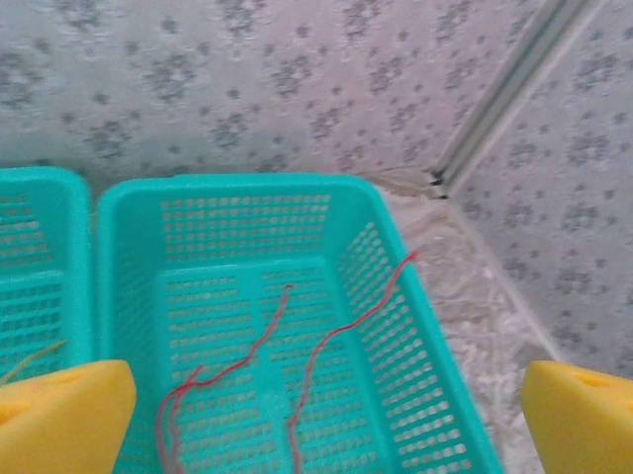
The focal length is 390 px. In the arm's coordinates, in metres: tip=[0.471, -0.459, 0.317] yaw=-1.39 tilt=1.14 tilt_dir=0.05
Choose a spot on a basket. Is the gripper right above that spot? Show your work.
Basket: pixel (425, 365)
Spot straight below the gripper: below the picture
Gap right in the picture ≈ 0.140 m
Gap up in the picture ≈ 0.089 m
Picture right, in the arm's axes = (cos(yaw), sin(yaw)) = (cos(-1.39), sin(-1.39)) = (0.180, -0.984)
Picture up, in the arm's axes = (-sin(yaw), cos(yaw)) = (0.984, 0.180)
Move = gap right × picture right + gap up × picture up = 0.140 × (0.180, -0.984) + 0.089 × (0.984, 0.180) = (0.113, -0.122) m
Target = tip + move = (0.471, -0.459) + (0.113, -0.122) = (0.584, -0.581) m
Distance to move = √(0.113² + (-0.122)²) = 0.166 m
Lined up (within 0.02 m)? 0.166 ≥ 0.02, so no
